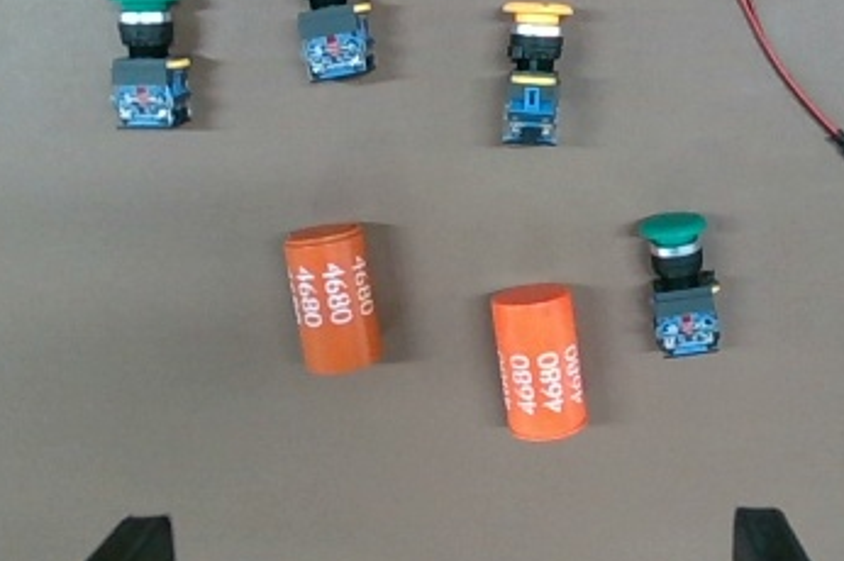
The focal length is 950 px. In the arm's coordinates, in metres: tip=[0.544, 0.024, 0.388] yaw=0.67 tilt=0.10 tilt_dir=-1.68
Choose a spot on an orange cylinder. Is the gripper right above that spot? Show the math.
Orange cylinder: pixel (325, 257)
Where the gripper would land: (549, 175)
Gap right in the image ≈ -0.124 m
Gap up in the image ≈ -0.038 m
Image right, in the arm's axes = (cos(yaw), sin(yaw)) = (cos(0.67), sin(0.67)) = (0.784, 0.621)
Image up, in the arm's axes = (-sin(yaw), cos(yaw)) = (-0.621, 0.784)
Move = gap right * image right + gap up * image up = -0.124 * (0.784, 0.621) + (-0.038) * (-0.621, 0.784) = (-0.074, -0.107) m
Goal = tip + move = (0.544, 0.024) + (-0.074, -0.107) = (0.470, -0.083) m
Distance to move = sqrt((-0.074)^2 + (-0.107)^2) = 0.130 m
Lined up (within 0.02 m)? 0.130 >= 0.02, so no
